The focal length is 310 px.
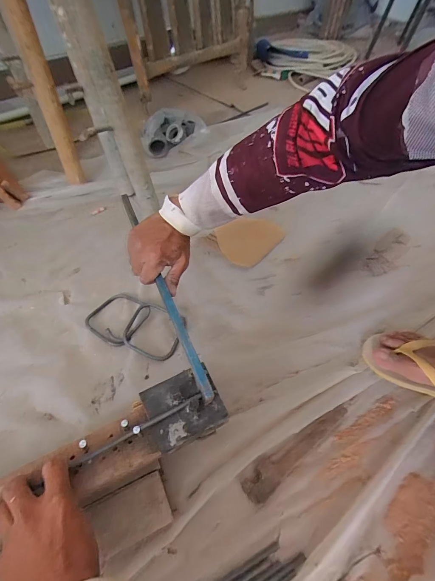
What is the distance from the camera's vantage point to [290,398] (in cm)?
50.7

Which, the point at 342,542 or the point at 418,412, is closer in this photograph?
the point at 342,542

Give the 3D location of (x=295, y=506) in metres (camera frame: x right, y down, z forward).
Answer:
(0.107, 0.296, 0.418)

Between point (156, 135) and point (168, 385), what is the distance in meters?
0.78

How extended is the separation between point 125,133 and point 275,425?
586mm

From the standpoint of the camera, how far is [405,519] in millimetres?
419

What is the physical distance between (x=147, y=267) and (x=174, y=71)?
91.0cm

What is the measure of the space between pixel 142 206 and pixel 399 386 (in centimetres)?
62.1

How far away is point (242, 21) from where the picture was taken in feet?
3.62

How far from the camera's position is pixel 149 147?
0.89 metres

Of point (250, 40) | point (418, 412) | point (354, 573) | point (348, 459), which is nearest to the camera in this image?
point (354, 573)

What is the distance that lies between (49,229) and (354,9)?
2031 millimetres

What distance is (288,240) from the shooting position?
734 mm

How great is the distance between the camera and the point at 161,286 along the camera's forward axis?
0.44 metres

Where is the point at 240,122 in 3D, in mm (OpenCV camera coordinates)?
(79, -574, 1046)

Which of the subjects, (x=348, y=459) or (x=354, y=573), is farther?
(x=348, y=459)

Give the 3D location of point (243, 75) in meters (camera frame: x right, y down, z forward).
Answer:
(0.103, -0.847, 1.205)

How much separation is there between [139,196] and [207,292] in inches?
10.34

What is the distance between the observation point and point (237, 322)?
1.927 feet

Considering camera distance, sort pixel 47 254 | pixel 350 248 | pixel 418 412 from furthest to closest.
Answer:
pixel 350 248 → pixel 47 254 → pixel 418 412

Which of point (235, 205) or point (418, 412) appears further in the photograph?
point (418, 412)

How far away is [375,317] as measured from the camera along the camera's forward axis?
2.042 feet

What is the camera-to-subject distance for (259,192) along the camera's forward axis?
0.40 meters
